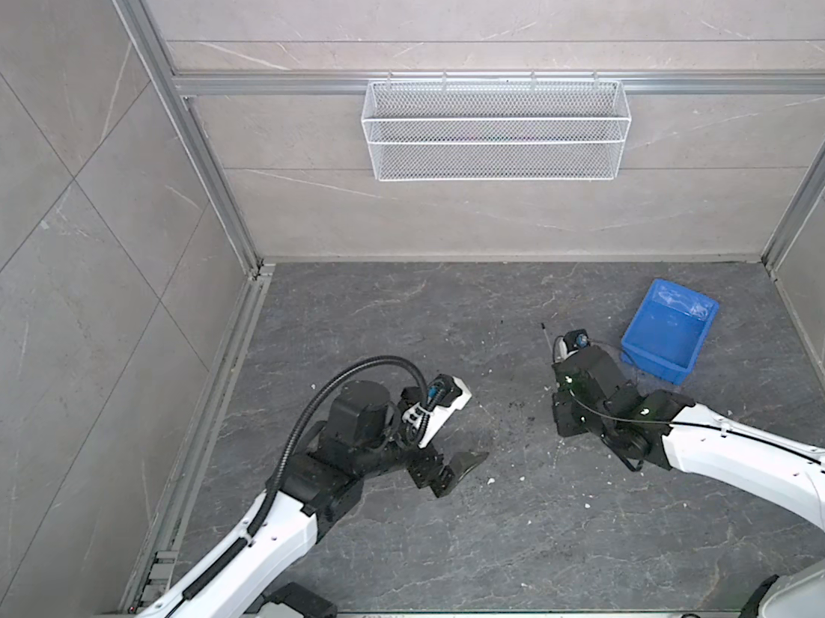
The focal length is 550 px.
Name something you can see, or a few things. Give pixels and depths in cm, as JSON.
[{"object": "white wire mesh basket", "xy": [406, 139], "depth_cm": 90.1}]
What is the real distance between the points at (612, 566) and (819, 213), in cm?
82.4
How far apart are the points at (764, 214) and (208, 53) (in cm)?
112.8
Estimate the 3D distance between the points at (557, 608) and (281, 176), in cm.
92.9
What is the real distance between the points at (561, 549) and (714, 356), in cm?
49.6
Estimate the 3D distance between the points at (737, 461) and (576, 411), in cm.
25.9
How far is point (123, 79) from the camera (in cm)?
83.8
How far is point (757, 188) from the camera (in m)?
1.13
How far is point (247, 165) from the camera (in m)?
1.08
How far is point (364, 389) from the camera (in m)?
0.63
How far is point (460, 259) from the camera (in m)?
1.26
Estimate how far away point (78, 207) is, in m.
0.75
